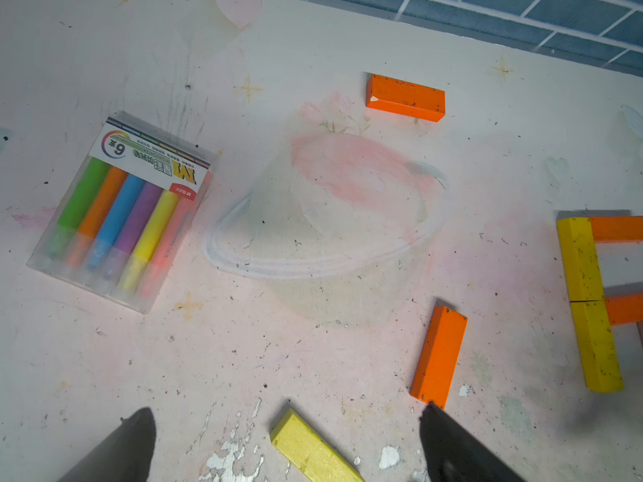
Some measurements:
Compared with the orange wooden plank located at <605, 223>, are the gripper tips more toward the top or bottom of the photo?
Bottom.
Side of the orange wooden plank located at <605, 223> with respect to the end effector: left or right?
Right.
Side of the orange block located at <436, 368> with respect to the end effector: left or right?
Right.
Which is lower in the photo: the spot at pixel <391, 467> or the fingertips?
The spot at pixel <391, 467>.
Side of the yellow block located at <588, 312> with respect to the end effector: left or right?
Right.
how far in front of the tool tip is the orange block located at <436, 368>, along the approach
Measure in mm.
123 mm.
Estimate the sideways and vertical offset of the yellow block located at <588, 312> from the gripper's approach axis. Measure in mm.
329 mm right, 97 mm down.
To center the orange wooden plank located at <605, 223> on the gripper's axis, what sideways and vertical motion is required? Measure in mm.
371 mm right, 24 mm down.
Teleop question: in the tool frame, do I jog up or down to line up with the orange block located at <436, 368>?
Down.
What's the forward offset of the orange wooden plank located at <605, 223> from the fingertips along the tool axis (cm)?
23.6 cm.
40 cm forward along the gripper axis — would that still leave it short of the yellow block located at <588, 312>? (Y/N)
N.
